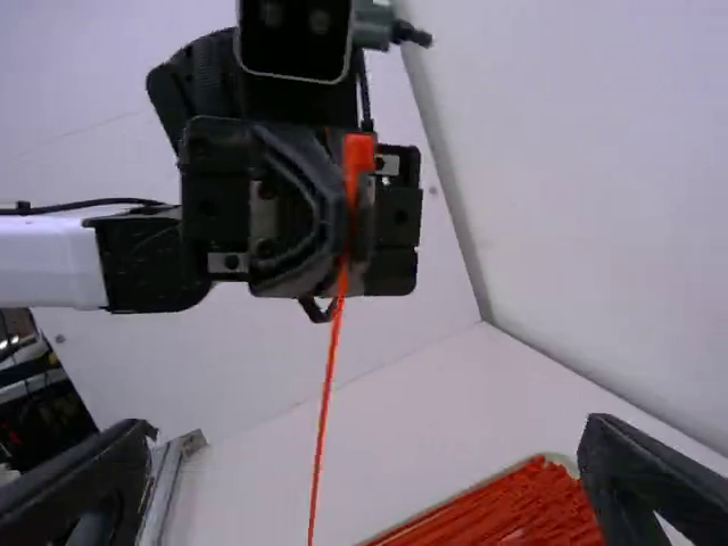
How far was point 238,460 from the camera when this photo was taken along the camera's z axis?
0.789 metres

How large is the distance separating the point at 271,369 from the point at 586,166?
646 mm

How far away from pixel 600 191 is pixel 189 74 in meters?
0.494

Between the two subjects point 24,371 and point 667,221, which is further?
point 24,371

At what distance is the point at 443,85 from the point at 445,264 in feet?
1.135

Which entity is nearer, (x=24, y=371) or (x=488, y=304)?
(x=488, y=304)

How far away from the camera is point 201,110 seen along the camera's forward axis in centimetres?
23.9

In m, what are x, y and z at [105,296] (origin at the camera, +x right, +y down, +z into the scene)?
(-0.151, 0.010, 0.257)

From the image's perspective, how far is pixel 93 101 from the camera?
724 millimetres

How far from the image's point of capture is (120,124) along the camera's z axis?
73.9 cm

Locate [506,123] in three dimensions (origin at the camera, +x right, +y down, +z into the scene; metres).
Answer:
(0.215, -0.236, 0.678)

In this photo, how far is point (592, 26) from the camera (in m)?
0.475

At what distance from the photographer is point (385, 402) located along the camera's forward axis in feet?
2.642

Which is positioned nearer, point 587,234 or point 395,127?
point 587,234

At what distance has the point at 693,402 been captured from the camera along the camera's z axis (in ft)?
1.714

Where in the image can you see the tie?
(324, 388)

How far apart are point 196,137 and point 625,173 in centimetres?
49.7

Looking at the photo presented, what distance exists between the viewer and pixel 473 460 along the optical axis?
1.953ft
